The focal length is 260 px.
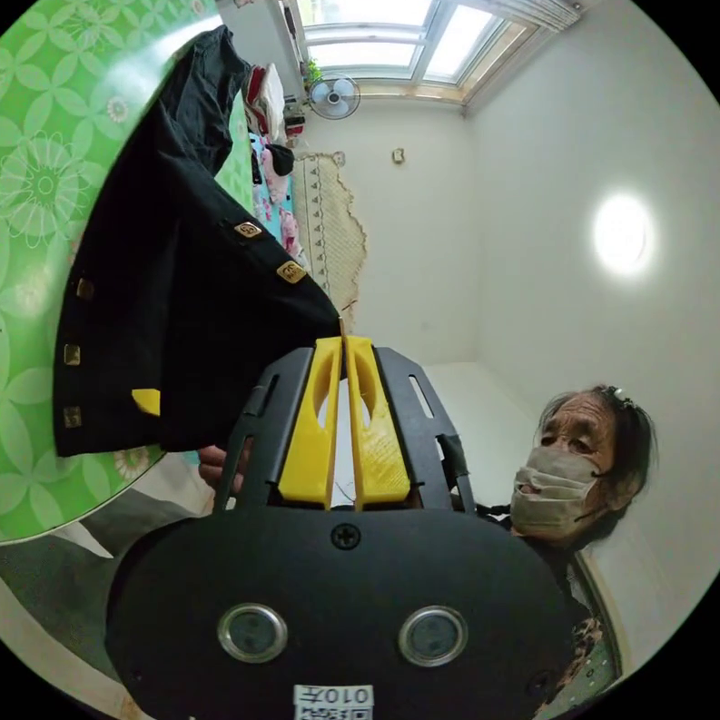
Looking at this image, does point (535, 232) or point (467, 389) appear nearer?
point (535, 232)

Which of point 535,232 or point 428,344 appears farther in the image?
point 428,344

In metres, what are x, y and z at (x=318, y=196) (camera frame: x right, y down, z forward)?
(-0.440, -1.842, 2.495)

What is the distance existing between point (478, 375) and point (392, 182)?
2541 millimetres

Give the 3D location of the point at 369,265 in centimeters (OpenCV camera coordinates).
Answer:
(12.0, -109.5, 285.6)

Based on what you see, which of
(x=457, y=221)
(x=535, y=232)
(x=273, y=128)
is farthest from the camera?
(x=457, y=221)

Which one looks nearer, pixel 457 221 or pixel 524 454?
pixel 524 454

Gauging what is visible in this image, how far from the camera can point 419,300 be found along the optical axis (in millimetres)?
3041

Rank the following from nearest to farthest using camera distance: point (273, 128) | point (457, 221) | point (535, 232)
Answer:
1. point (273, 128)
2. point (535, 232)
3. point (457, 221)

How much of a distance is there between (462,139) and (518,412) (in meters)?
3.194

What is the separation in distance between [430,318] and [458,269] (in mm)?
703

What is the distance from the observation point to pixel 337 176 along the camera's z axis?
2408 millimetres

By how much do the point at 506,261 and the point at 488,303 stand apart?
2.080 ft

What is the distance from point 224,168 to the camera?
45.7 cm

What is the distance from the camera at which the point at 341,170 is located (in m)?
2.434

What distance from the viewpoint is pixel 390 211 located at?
2.626 m

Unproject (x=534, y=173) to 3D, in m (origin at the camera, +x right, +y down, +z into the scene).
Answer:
(1.578, -1.560, 1.564)

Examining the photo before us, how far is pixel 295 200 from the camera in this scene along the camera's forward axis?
2.492 m

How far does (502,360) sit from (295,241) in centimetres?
263.6

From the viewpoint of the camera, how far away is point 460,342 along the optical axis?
327.8 cm

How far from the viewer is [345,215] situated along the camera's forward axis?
8.496 feet

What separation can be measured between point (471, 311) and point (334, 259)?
1846mm

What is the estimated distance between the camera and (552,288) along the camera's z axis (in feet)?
5.990
